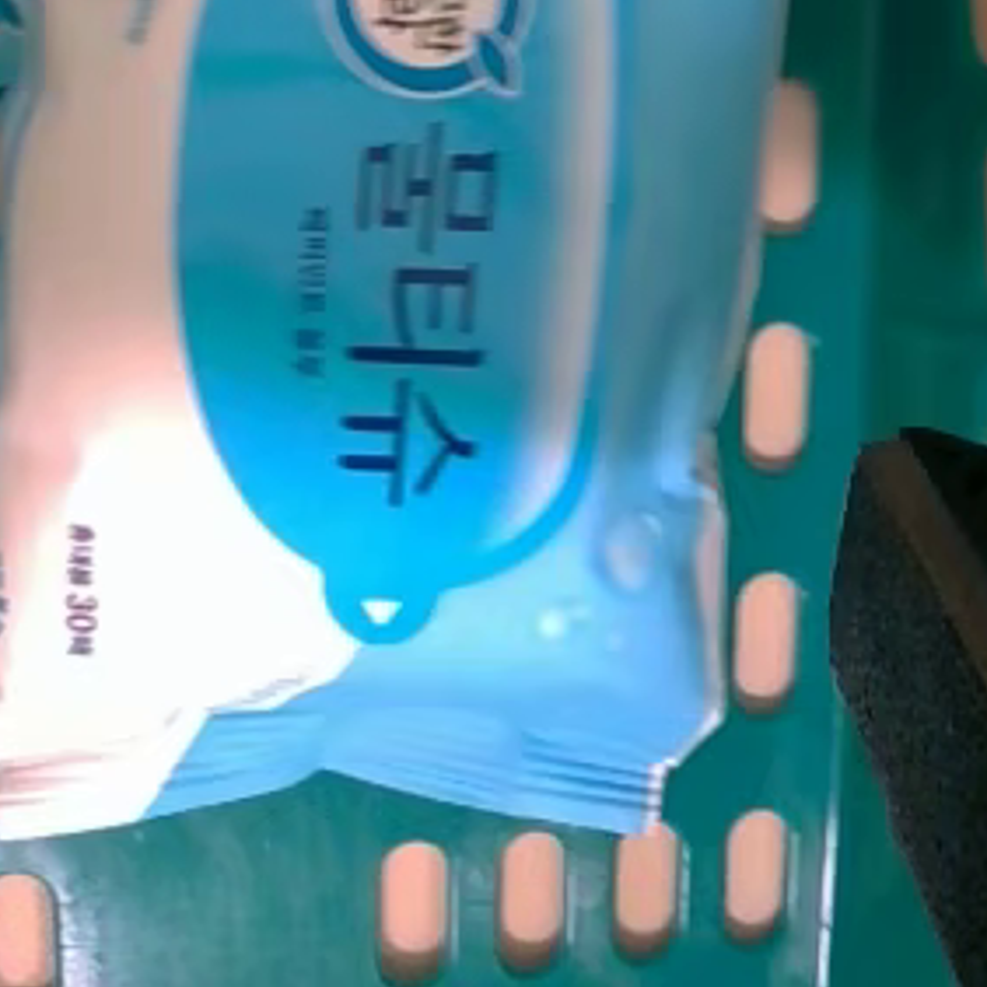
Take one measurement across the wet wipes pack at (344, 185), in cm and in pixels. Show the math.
True size ≈ 7.8 cm
Endpoints: (6, 181), (755, 190)
Size in pixels = √((755 - 6)² + (190 - 181)²) = 749 px
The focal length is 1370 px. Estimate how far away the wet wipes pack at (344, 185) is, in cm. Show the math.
Depth = focal length · true size / size in pixels = 1370 · 7.8 / 749 = 14.3 cm
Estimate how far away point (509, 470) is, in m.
0.14
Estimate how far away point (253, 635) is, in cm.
14.6
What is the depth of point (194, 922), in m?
0.19
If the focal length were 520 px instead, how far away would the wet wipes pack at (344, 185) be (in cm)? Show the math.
Depth = focal length · true size / size in pixels = 520 · 7.8 / 749 = 5.4 cm
